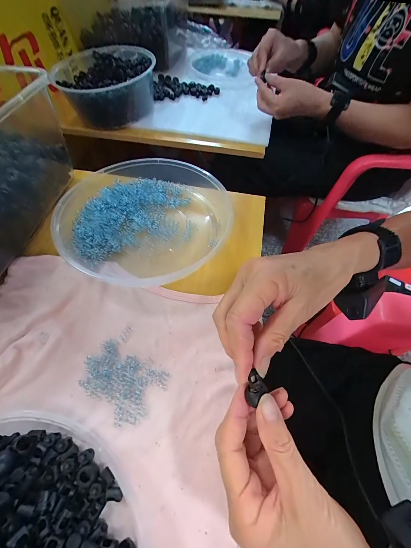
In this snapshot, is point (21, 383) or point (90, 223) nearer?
point (21, 383)

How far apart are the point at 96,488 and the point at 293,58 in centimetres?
80.5

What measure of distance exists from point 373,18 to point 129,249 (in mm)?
632

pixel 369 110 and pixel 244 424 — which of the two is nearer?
pixel 244 424

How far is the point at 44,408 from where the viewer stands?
0.758 feet

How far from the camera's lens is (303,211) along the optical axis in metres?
0.712

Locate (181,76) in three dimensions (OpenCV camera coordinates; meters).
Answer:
(-0.075, -0.616, 0.739)

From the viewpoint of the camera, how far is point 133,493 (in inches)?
7.95

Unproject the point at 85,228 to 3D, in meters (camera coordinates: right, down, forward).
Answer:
(-0.166, -0.063, 0.326)

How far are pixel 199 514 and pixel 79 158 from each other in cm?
72.2

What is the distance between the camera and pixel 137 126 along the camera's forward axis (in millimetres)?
579

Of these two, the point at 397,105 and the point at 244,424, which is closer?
the point at 244,424

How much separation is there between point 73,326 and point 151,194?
0.222 meters

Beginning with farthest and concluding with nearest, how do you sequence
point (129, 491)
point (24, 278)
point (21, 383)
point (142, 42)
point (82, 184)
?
point (142, 42), point (82, 184), point (24, 278), point (21, 383), point (129, 491)

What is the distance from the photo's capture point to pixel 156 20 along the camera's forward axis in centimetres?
64.0

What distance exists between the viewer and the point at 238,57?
29.40 inches

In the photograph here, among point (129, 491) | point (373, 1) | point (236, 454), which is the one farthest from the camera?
point (373, 1)

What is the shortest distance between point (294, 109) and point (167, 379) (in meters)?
0.575

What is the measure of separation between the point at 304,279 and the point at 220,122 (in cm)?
61.5

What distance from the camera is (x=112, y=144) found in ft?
1.903

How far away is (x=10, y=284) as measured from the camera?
297 millimetres

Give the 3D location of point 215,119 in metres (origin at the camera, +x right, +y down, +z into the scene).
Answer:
(0.026, -0.415, 0.633)

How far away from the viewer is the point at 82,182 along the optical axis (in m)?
0.408
